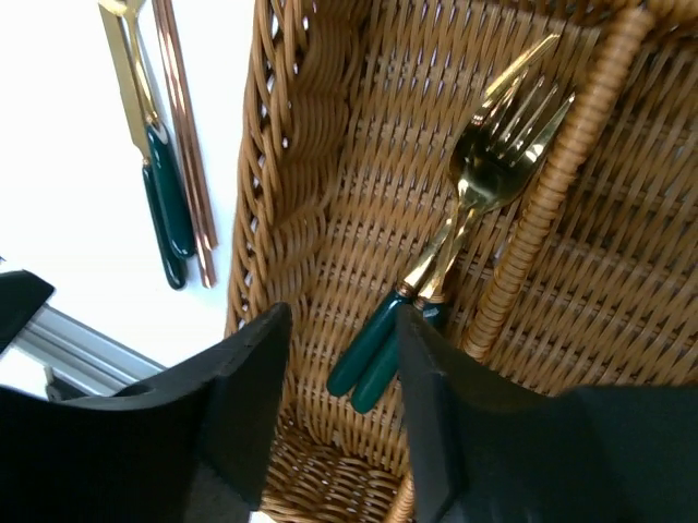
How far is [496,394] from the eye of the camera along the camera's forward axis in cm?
7.2

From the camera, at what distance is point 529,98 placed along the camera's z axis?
0.157m

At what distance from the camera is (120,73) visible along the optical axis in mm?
242

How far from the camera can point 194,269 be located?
10.99 inches

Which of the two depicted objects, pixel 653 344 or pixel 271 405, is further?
pixel 653 344

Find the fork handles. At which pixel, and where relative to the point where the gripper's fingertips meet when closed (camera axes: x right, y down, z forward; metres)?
(371, 349), offset (0.012, 0.027, 0.067)

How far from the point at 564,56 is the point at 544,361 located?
0.128 m

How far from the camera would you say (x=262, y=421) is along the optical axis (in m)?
0.111

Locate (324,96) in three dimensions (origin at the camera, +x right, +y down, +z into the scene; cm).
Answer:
(-1.4, -6.4, 16.9)

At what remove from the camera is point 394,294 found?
0.665ft

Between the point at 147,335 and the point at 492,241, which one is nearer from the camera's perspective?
the point at 492,241

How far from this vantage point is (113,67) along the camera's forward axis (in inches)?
9.63

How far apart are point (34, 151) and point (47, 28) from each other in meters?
0.089

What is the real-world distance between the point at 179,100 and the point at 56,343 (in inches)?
11.21

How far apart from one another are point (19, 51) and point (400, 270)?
280mm

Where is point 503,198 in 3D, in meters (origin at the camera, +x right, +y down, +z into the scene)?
(0.057, -0.023, 0.168)

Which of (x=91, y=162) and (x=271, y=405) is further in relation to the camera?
(x=91, y=162)

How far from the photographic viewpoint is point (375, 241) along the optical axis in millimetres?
206
